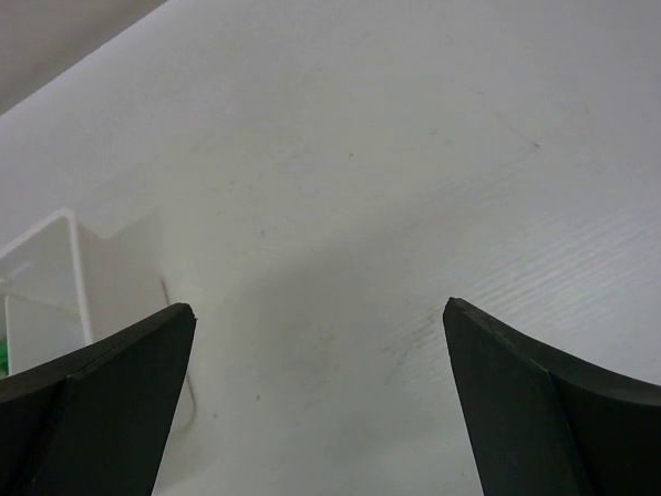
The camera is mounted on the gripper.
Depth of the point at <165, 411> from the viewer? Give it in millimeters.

123 mm.

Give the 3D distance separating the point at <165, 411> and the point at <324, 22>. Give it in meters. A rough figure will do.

0.37 m.

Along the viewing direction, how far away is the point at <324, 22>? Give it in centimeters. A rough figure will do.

39 cm.

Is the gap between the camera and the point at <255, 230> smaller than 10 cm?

No.

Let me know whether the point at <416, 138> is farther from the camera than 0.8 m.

No.

